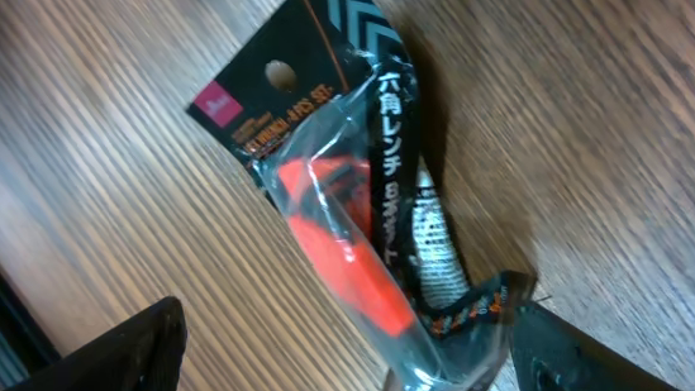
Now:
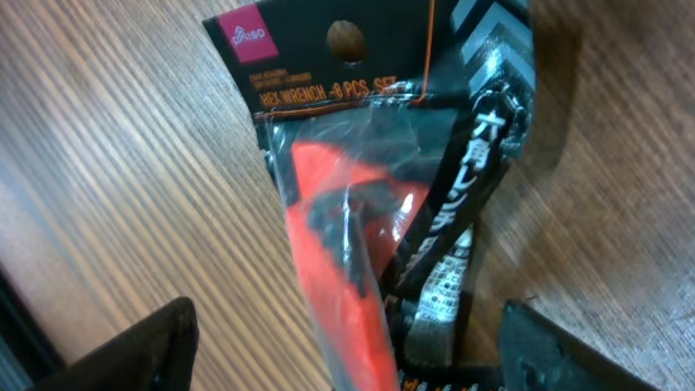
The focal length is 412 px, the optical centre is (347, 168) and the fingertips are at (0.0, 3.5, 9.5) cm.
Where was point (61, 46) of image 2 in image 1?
[78, 71]
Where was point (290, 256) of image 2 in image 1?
[284, 253]
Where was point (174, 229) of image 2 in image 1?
[178, 233]
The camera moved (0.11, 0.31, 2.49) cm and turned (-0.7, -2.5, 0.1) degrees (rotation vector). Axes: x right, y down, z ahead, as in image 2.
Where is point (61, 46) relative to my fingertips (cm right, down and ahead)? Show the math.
Same point in image 1: (78, 71)
Lens distortion: small
Corrected for the turn = (78, 71) rotated by (0.7, 2.5, -0.1) degrees = (102, 69)
Disparity in x = 102 - 61 = 41 px
Pixels from centre = 102 - 347 = -245 px
Depth = (focal length * move right - pixels from centre * move ahead) / disparity = (412 * 0.11 - (-245) * 2.49) / 41 = (45.32 - (-610.05)) / 41 = 655.37 / 41 = 16.0 cm
Right of the camera: about -11.3 cm
Down from the camera: about -4.8 cm
Offset = (right, down, depth) - fingertips = (-11.3, -4.8, 16.0) - (0.0, 3.5, 9.5) = (-11.3, -8.3, 6.5) cm
Would the fingertips close on that exact spot? no
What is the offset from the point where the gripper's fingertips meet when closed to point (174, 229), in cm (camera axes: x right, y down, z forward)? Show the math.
Same point in image 1: (178, 233)
Lens distortion: small
Corrected for the turn = (178, 233) rotated by (0.7, 2.5, -0.1) degrees = (199, 227)
Disparity in x = 199 - 174 = 25 px
Pixels from centre = 199 - 347 = -148 px
Depth = (focal length * move right - pixels from centre * move ahead) / disparity = (412 * 0.11 - (-148) * 2.49) / 25 = (45.32 - (-368.52)) / 25 = 413.84 / 25 = 16.6 cm
Right of the camera = (x - centre x) * depth / focal length = (174 - 347) * 16.6 / 412 = -7.0 cm
Down from the camera = (y - centre y) * depth / focal length = (229 - 168) * 16.6 / 412 = 2.5 cm
Offset = (right, down, depth) - fingertips = (-7.0, 2.5, 16.6) - (0.0, 3.5, 9.5) = (-7.0, -1.0, 7.1) cm
Would the fingertips close on that exact spot? no
